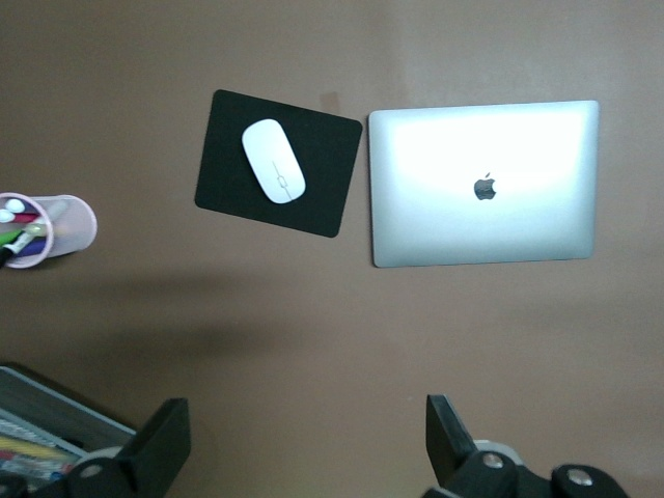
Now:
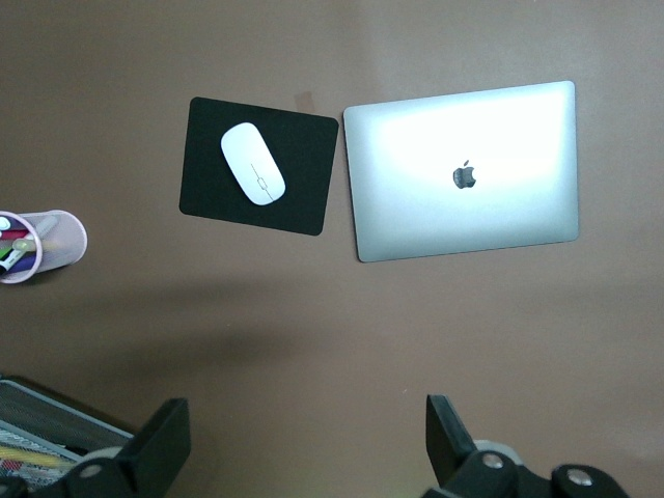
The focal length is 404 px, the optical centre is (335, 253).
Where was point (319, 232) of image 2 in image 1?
[335, 235]
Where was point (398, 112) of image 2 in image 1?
[424, 119]
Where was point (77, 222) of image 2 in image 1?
[87, 209]
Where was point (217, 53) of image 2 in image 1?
[244, 46]
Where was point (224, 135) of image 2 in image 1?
[246, 130]
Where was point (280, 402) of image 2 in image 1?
[284, 403]
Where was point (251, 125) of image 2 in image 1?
[275, 121]
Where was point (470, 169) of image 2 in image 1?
[491, 181]
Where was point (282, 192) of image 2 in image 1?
[302, 192]
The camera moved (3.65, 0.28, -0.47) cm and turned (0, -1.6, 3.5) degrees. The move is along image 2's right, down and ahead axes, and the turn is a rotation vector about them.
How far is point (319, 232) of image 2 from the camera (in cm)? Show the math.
Same point in image 1: (335, 235)
Lens distortion: small
With the camera's turn undone = (335, 235) rotated by (0, 1.6, -3.5) degrees = (345, 235)
Disparity in x = 345 − 319 = 26 px
Pixels from centre = 345 − 335 = 10 px
Depth = (focal length × move right − pixels from centre × move ahead) ÷ disparity = (404 × 3.65 − 10 × (-0.47)) ÷ 26 = (1474.6 − (-4.7)) ÷ 26 = 1479.3 ÷ 26 = 56.9 cm
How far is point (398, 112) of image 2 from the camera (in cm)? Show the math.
Same point in image 1: (424, 119)
Lens distortion: small
With the camera's turn undone = (424, 119) rotated by (0, 1.6, -3.5) degrees = (427, 113)
Disparity in x = 427 − 398 = 29 px
Pixels from centre = 427 − 335 = 92 px
Depth = (focal length × move right − pixels from centre × move ahead) ÷ disparity = (404 × 3.65 − 92 × (-0.47)) ÷ 29 = (1474.6 − (-43.24)) ÷ 29 = 1517.84 ÷ 29 = 52.3 cm
